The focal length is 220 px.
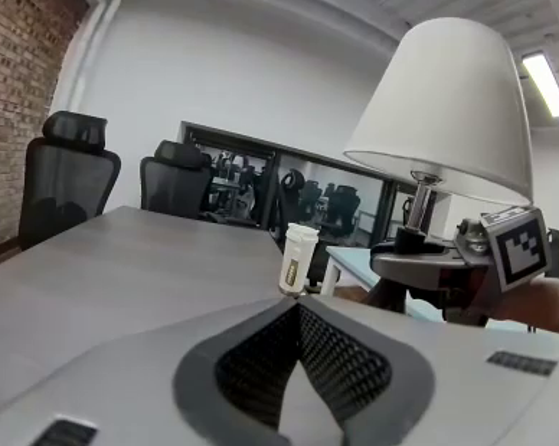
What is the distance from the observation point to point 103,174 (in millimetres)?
850

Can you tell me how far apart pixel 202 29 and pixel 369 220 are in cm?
288.0

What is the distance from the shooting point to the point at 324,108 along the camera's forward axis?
187.8cm

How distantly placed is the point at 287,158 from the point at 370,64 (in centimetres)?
143.7

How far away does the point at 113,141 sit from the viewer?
4.901 feet

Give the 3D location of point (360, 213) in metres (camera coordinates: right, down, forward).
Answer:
(1.047, -0.105, 2.690)

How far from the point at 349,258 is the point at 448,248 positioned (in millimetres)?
843

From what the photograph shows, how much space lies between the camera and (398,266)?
210mm

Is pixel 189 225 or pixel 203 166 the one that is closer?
pixel 189 225

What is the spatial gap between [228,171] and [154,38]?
57.40 inches

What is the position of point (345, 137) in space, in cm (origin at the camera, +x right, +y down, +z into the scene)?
(65.8, -85.2, 199.9)

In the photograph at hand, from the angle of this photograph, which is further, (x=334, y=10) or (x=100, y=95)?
(x=100, y=95)

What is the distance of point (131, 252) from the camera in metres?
0.60

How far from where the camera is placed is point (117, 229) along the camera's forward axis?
722 millimetres

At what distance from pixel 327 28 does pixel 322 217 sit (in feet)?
7.01

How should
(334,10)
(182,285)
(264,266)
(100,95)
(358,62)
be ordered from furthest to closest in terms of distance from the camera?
1. (358,62)
2. (100,95)
3. (334,10)
4. (264,266)
5. (182,285)

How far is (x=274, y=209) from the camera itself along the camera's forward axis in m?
2.30

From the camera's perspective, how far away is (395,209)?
2.77m

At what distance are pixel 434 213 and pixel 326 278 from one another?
2741 mm

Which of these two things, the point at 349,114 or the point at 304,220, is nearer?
the point at 349,114

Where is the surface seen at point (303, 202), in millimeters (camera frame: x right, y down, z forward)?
(270, -235, 2435)

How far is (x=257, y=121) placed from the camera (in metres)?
1.77

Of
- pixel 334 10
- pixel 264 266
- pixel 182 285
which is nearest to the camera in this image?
pixel 182 285
